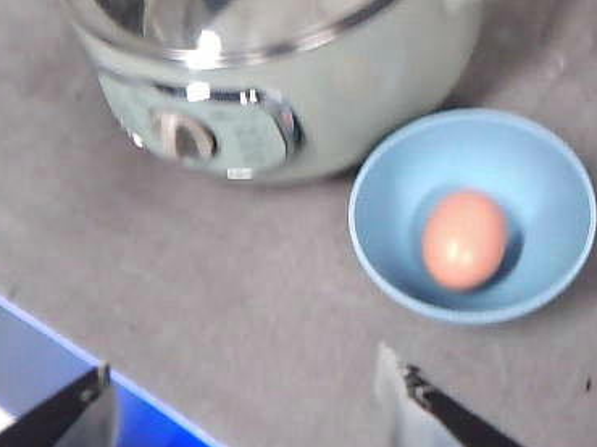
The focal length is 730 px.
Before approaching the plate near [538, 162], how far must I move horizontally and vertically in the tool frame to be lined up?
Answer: 0.152 m right, 0.029 m down
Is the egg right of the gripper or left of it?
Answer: right
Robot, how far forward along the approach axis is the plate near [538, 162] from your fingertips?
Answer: approximately 0.262 m
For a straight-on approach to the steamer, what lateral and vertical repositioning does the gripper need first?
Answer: 0.059 m right, 0.023 m up
